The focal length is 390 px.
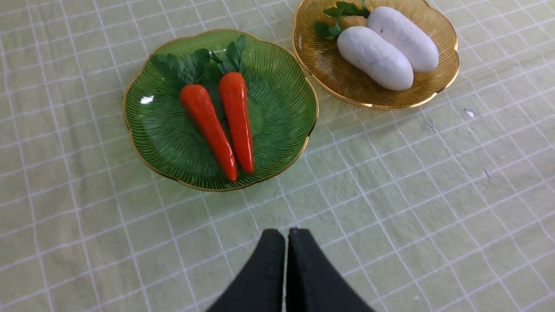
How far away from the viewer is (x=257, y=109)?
0.552 metres

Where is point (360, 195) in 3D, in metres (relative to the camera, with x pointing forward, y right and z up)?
(0.504, 0.105, -0.045)

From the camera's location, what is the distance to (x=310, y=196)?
1.639 ft

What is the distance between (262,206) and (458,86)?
0.354 metres

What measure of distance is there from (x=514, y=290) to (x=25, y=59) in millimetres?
716

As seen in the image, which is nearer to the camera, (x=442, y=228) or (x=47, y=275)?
(x=47, y=275)

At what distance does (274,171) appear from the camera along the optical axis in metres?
0.484

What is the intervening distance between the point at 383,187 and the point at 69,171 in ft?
1.311

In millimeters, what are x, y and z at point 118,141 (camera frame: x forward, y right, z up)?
(517, -211, 26)

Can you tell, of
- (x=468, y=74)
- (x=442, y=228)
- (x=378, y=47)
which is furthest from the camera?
(x=468, y=74)

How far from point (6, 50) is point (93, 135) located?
0.202m

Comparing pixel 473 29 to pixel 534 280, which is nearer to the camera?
pixel 534 280

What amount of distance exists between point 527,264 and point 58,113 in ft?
2.067

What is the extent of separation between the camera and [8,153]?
500 millimetres

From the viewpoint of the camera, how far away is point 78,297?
1.414 feet

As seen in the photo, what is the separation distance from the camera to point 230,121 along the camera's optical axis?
51.1cm

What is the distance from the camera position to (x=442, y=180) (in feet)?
1.714

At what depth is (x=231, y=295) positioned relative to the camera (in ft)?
0.258

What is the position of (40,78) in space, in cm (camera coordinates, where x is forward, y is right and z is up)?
(55.2, -33.5, 11.6)

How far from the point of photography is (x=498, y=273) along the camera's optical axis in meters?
0.472

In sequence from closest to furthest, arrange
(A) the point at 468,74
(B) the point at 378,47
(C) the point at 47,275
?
(C) the point at 47,275
(B) the point at 378,47
(A) the point at 468,74

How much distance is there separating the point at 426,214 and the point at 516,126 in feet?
0.689

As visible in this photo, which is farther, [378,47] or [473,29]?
[473,29]
